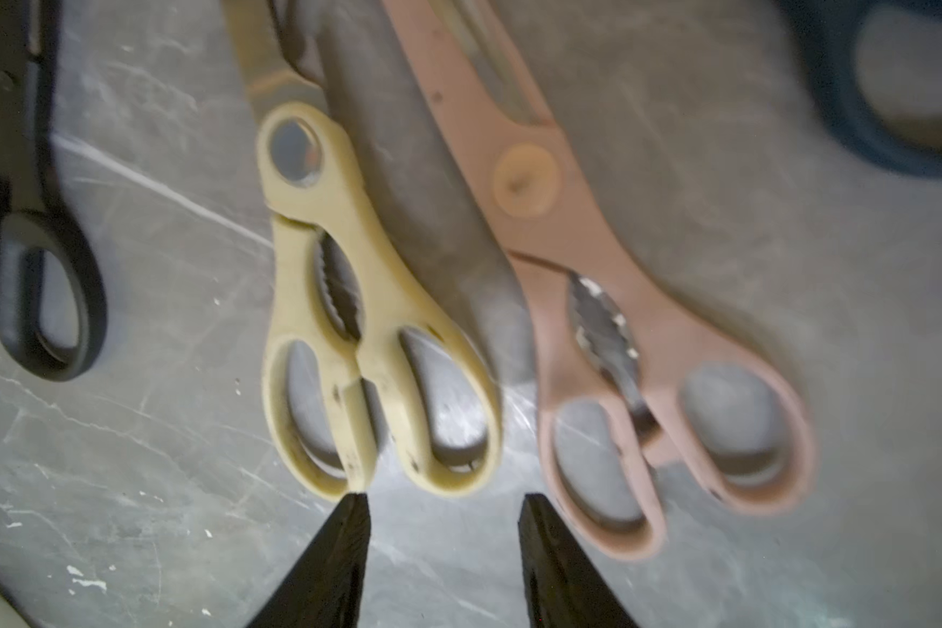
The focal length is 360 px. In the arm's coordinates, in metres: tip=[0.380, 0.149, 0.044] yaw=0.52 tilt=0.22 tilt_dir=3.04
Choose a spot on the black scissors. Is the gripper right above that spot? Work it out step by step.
Black scissors: at (826, 9)
Where the gripper would land: (456, 410)
Error right in the picture ≈ 0.075 m
Error up in the picture ≈ 0.108 m
Picture right, in the arm's axes = (cos(yaw), sin(yaw)) = (cos(0.52), sin(0.52)) = (0.868, 0.497)
Picture up, in the arm's axes = (-sin(yaw), cos(yaw)) = (-0.497, 0.868)
Move = error right × picture right + error up × picture up = 0.075 × (0.868, 0.497) + 0.108 × (-0.497, 0.868) = (0.011, 0.131) m
Target = tip + move = (0.380, 0.149) + (0.011, 0.131) = (0.391, 0.280) m
Length of the move = √(0.011² + 0.131²) = 0.131 m
Lined up (within 0.02 m)? 0.131 ≥ 0.02, so no
